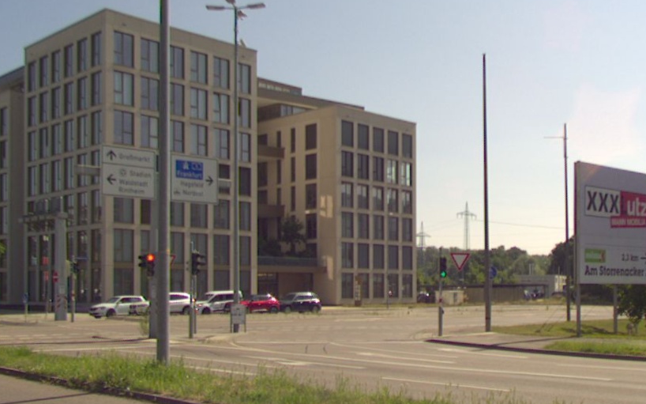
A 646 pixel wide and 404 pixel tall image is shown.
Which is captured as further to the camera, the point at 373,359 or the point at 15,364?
the point at 373,359

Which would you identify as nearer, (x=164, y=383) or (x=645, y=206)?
(x=164, y=383)

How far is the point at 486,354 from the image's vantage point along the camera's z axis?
23092 mm

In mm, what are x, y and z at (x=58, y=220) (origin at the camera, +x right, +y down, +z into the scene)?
(-14515, 1103, 44834)

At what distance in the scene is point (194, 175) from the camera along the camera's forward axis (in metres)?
30.6

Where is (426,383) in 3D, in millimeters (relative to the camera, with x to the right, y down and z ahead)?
(1832, 3126, 13657)

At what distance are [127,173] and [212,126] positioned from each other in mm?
53258

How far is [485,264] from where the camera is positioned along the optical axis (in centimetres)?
3247

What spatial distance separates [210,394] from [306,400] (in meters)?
1.52

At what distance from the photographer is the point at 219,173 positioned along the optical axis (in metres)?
30.8

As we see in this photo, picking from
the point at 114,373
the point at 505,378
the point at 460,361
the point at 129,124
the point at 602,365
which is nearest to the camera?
the point at 114,373

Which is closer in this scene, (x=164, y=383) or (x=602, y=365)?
(x=164, y=383)

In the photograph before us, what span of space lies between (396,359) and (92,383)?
10.8 m

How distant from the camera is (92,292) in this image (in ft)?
243

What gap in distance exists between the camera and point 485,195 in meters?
32.8

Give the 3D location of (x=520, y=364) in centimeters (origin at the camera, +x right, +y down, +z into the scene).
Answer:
(485, 387, 1875)

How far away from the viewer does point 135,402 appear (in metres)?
10.5

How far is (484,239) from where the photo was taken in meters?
32.7

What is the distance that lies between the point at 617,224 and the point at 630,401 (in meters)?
19.0

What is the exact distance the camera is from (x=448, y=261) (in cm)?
3073

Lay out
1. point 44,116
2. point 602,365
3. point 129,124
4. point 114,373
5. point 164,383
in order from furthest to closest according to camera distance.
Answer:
1. point 44,116
2. point 129,124
3. point 602,365
4. point 114,373
5. point 164,383

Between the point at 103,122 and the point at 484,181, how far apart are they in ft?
160

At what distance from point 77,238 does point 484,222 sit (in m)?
53.2
